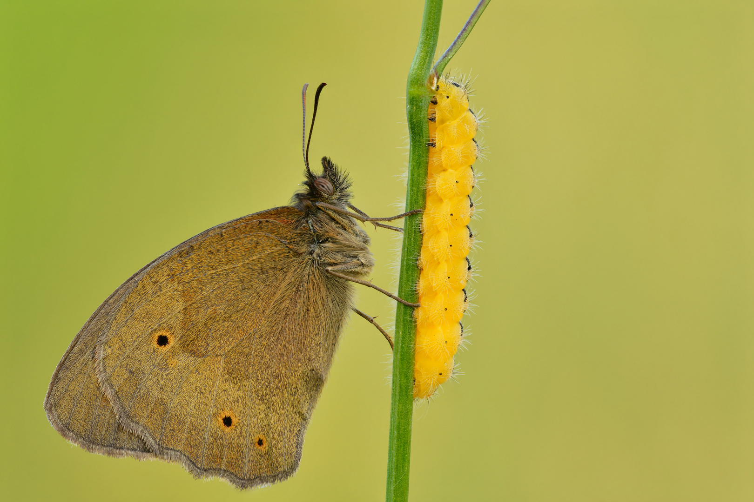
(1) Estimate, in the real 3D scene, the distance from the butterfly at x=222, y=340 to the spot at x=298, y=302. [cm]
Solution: 0.6
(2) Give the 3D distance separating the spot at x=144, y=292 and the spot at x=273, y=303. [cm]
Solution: 0.9
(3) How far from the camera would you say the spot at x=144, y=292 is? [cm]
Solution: 4.6
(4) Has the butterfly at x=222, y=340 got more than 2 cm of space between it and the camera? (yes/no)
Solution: yes
